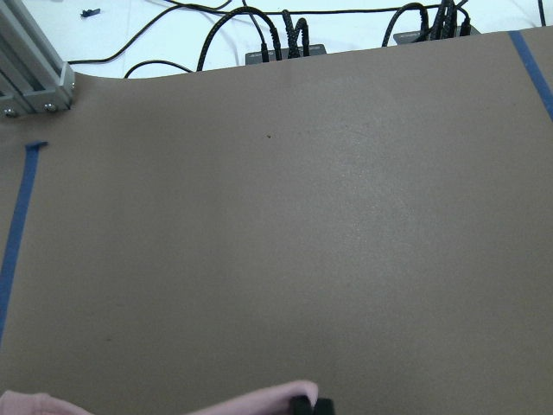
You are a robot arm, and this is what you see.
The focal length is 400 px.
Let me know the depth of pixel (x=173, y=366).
23.6 cm.
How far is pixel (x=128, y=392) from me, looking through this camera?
23.1 cm.
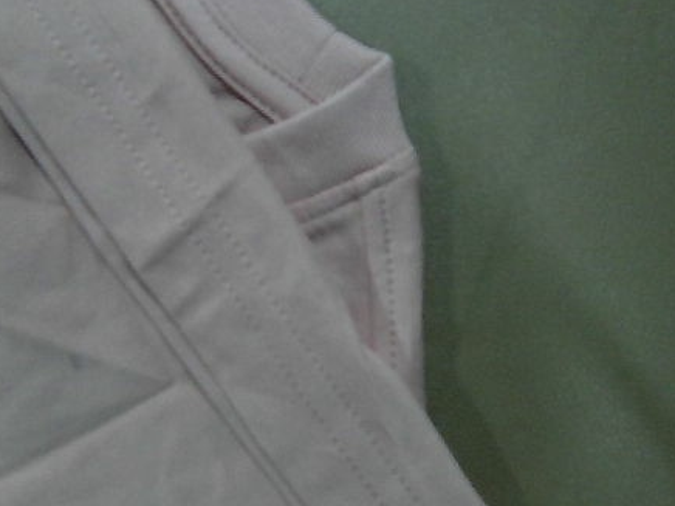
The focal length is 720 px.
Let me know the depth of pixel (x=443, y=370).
14.7 cm.
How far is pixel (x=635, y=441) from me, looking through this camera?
14.8 cm.
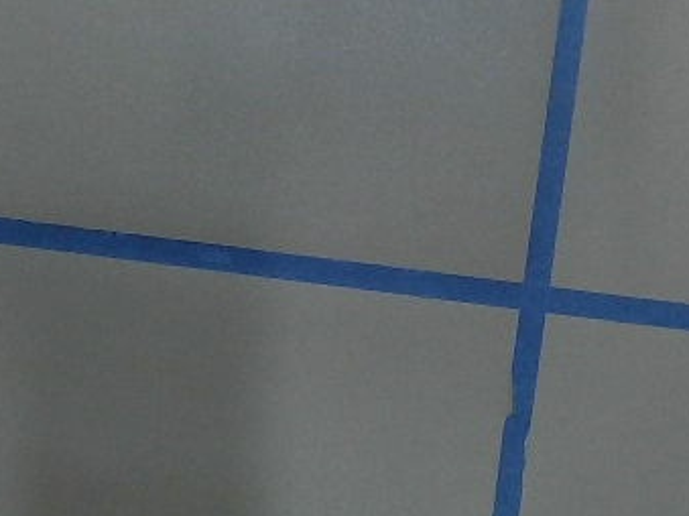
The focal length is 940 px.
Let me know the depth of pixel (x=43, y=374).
34.9 cm.
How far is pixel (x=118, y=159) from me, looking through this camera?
34.8 cm.
